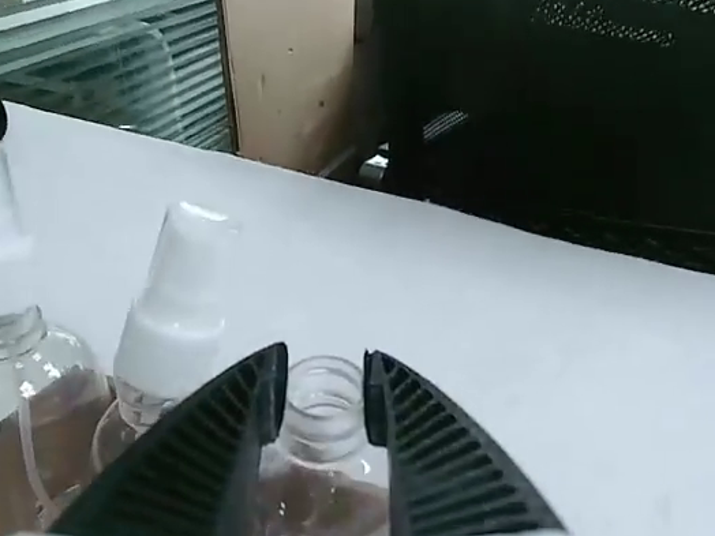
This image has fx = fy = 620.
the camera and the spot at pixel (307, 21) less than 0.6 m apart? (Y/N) N.
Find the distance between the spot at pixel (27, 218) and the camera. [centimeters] 42.0 cm.
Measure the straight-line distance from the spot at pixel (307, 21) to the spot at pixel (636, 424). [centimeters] 94.4 cm.
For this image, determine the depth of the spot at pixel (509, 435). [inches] 10.8 in.
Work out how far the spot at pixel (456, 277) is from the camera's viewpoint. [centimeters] 36.5 cm.
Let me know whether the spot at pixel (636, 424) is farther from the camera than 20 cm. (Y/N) Y.
